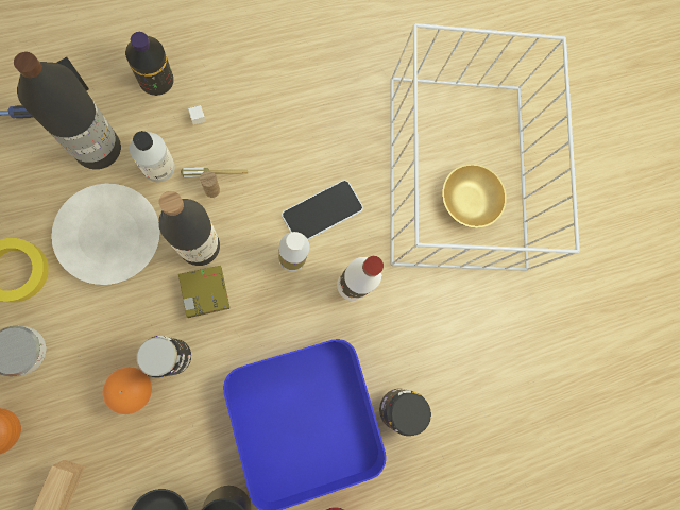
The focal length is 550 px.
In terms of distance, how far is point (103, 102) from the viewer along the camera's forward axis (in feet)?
3.510

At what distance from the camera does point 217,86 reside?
110.3 cm

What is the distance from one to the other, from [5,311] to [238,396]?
1.433 feet

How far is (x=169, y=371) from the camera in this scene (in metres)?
0.859

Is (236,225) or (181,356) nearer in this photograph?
(181,356)

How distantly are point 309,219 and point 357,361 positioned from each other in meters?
0.286

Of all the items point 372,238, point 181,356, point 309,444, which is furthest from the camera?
point 372,238

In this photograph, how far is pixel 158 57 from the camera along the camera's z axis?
99.0 cm

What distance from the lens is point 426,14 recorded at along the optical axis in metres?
1.188

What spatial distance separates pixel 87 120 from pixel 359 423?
0.694 m

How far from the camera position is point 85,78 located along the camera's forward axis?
1.075 m

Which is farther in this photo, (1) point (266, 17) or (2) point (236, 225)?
(1) point (266, 17)

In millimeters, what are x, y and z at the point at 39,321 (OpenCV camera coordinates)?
(-533, 118, 984)

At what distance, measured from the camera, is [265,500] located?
3.185ft

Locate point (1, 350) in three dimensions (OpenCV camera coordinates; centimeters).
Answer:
(-57.1, 16.0, 93.6)

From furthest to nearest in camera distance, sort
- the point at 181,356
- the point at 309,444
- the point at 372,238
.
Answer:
the point at 372,238 → the point at 309,444 → the point at 181,356

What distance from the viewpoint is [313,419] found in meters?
1.006

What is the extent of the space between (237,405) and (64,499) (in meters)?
0.306

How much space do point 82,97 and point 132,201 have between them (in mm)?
233

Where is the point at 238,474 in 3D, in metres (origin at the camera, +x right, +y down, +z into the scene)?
(-0.179, 0.386, 0.977)

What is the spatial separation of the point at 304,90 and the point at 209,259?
39.4 cm

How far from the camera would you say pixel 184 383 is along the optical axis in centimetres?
99.4
